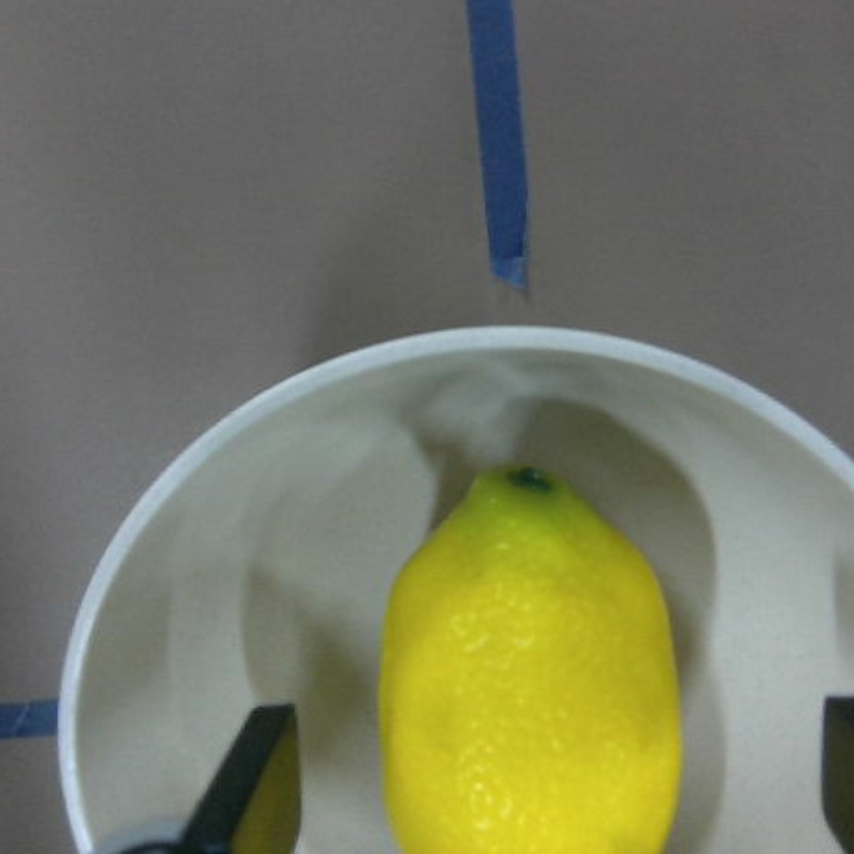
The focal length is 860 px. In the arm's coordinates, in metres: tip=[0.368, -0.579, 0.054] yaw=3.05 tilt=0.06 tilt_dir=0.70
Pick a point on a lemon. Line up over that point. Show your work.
Lemon: pixel (530, 706)
Going straight down, the gripper lands at: (556, 725)
Error right in the image ≈ -0.005 m
Error up in the image ≈ 0.008 m
Image right, in the arm's axes = (cos(yaw), sin(yaw)) = (cos(3.05), sin(3.05)) = (-0.996, 0.091)
Image up, in the arm's axes = (-sin(yaw), cos(yaw)) = (-0.091, -0.996)
Move = error right * image right + error up * image up = -0.005 * (-0.996, 0.091) + 0.008 * (-0.091, -0.996) = (0.004, -0.008) m
Goal = tip + move = (0.368, -0.579) + (0.004, -0.008) = (0.372, -0.587) m
Length of the move = sqrt(0.004^2 + (-0.008)^2) = 0.009 m
Lined up already (within 0.02 m)? 0.009 < 0.02, so yes
